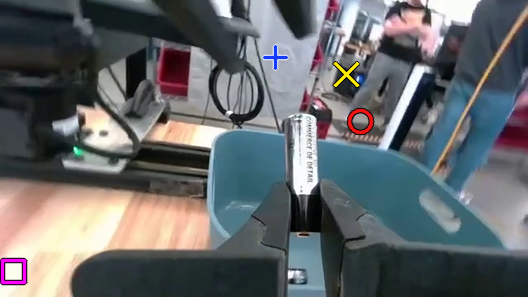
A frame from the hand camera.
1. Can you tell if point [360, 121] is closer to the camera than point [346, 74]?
yes
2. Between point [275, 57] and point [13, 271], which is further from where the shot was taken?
point [275, 57]
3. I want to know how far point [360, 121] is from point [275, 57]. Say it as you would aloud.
two hundred twelve centimetres
